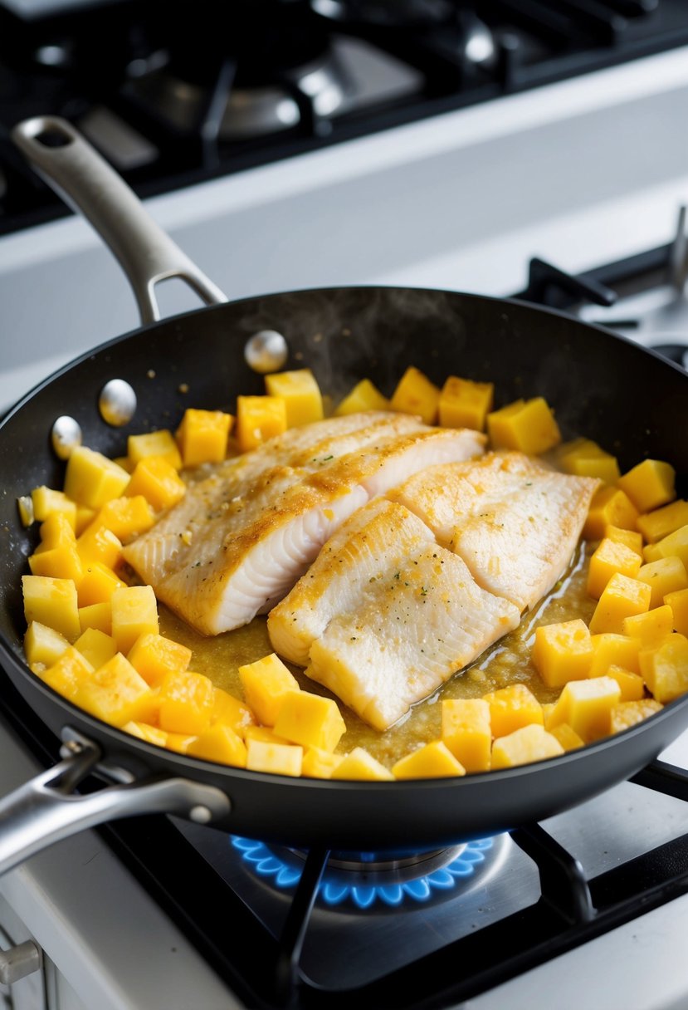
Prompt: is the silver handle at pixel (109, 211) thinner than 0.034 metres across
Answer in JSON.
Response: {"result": true}

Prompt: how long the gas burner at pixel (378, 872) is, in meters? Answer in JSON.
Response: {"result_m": 0.090}

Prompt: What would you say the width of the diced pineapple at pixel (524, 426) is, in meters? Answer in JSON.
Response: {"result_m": 0.024}

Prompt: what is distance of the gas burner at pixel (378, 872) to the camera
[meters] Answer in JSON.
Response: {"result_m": 0.669}

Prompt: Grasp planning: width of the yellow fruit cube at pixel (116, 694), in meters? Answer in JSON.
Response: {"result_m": 0.024}

